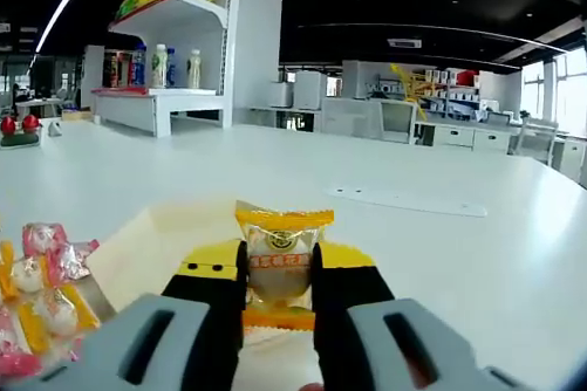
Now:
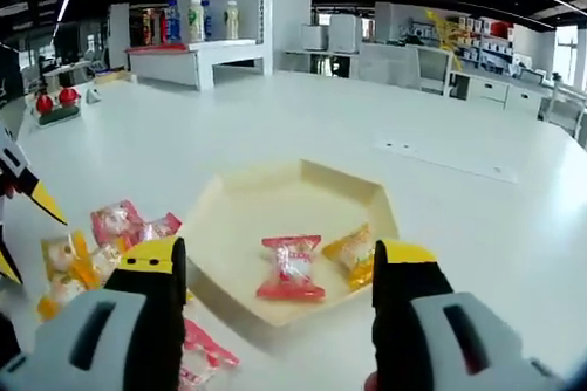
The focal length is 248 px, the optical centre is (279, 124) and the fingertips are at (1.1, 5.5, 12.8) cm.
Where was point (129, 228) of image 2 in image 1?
[52, 246]
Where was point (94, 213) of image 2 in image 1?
[24, 227]
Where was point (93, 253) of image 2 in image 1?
[16, 261]
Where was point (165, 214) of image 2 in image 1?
[90, 241]
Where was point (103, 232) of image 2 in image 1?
[30, 245]
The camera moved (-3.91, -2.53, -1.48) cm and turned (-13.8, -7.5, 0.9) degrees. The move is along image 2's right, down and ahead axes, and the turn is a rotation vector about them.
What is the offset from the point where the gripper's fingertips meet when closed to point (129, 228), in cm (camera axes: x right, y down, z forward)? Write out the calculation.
Match in image 1: (52, 246)
Lens distortion: too large to triangulate
Depth by eye ≈ 20.1 cm
Right of the camera ≈ -15.2 cm
Down from the camera ≈ 10.6 cm
From the fingertips = (right, down, depth) − fingertips = (-15.2, 10.6, 20.1) − (1.1, 5.5, 12.8) = (-16.3, 5.1, 7.3) cm
Is that point where the fingertips would close? no
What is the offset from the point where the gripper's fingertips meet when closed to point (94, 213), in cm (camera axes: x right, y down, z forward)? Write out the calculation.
Match in image 1: (24, 227)
Lens distortion: too large to triangulate
Depth by eye ≈ 20.3 cm
Right of the camera ≈ -20.4 cm
Down from the camera ≈ 9.9 cm
From the fingertips = (right, down, depth) − fingertips = (-20.4, 9.9, 20.3) − (1.1, 5.5, 12.8) = (-21.5, 4.4, 7.5) cm
Is that point where the fingertips would close? no
